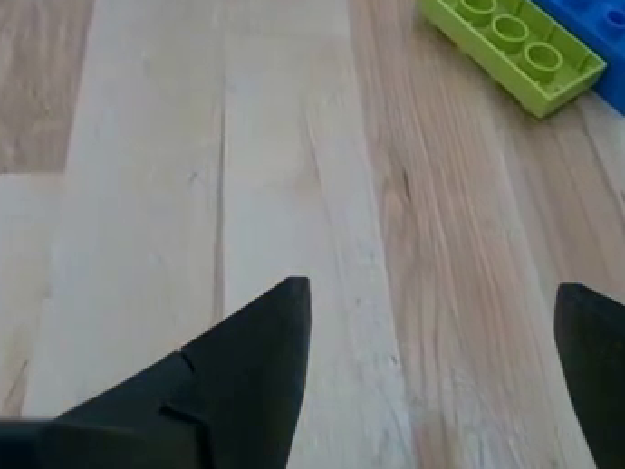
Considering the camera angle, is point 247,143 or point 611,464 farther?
point 247,143

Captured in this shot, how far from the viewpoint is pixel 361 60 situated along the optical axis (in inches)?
7.90

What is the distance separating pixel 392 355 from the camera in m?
0.151

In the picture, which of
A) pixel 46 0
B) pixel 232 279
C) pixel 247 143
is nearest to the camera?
pixel 232 279

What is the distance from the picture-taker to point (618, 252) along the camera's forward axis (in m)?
0.168

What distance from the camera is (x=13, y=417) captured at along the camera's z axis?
0.141m

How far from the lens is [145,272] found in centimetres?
15.9

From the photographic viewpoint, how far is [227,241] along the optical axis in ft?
0.540

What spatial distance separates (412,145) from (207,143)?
0.206 feet

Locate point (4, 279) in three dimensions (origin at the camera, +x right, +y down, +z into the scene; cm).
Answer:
(-7.6, 1.1, 15.6)

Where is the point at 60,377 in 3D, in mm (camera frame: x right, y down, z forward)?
(-58, 33, 145)

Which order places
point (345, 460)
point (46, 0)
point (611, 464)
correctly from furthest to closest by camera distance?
1. point (46, 0)
2. point (345, 460)
3. point (611, 464)

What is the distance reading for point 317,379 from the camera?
14.7 cm

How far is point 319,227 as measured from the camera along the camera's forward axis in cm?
16.8

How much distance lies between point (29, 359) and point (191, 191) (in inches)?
2.27

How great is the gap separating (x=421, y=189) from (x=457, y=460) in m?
0.077

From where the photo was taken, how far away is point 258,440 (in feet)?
0.255

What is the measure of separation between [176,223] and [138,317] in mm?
28

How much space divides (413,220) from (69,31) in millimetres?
128

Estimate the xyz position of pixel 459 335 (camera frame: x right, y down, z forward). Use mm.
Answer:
(39, 27, 154)

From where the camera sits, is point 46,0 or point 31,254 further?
point 46,0

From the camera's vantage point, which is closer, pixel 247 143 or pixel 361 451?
pixel 361 451

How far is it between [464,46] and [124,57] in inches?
4.47
